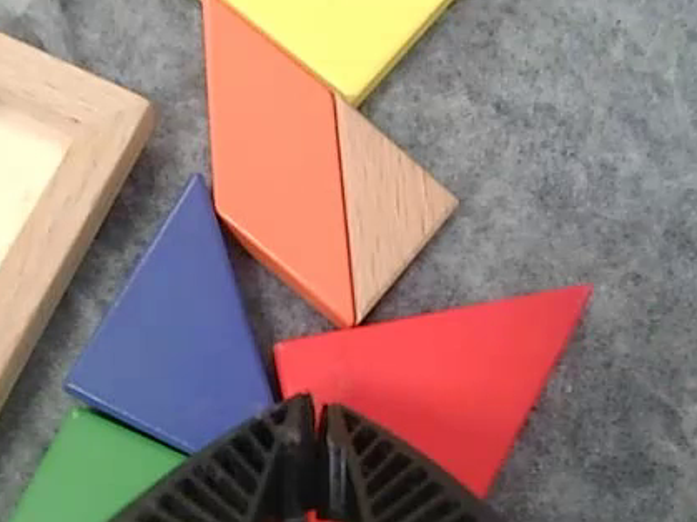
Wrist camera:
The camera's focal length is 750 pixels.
**Question:** Give me the depth of the orange parallelogram at column 275, row 168. I need it in cm.
**Answer:** 15.3

**Question:** What's the camera's distance to the surface at column 217, row 14? I need it in cm.
**Answer:** 16.0

**Question:** what depth is the red triangle at column 446, row 368 at
I need it in cm.
**Answer:** 14.8

**Question:** How far back from the lens is the dark blue triangle at column 175, row 336? I need it in cm.
**Answer:** 14.0

**Question:** camera to the small plain-wood triangle at column 388, row 206 distance pls
I need it in cm.
**Answer:** 15.6

**Question:** Distance, the red triangle at column 446, row 368 to the surface at column 165, row 142? I need it in cm.
**Answer:** 7.4

**Question:** How much is the distance from the dark blue triangle at column 175, row 336 to the orange parallelogram at column 275, row 168? I need it in cm.
**Answer:** 3.9

